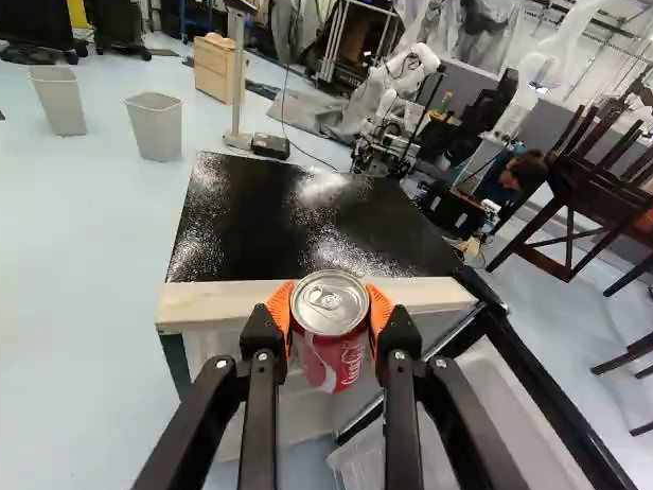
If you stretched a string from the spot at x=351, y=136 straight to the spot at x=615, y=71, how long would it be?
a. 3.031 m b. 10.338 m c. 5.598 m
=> c.
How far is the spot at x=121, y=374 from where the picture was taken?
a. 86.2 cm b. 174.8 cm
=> a.
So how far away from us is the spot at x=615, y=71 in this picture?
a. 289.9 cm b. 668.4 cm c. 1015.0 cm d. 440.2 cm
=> d.
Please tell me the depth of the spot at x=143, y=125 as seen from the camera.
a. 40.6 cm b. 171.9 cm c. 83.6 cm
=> b.
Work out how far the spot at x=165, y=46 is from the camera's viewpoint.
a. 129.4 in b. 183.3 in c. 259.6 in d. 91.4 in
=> b.
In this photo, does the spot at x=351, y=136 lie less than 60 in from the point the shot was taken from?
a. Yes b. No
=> b.
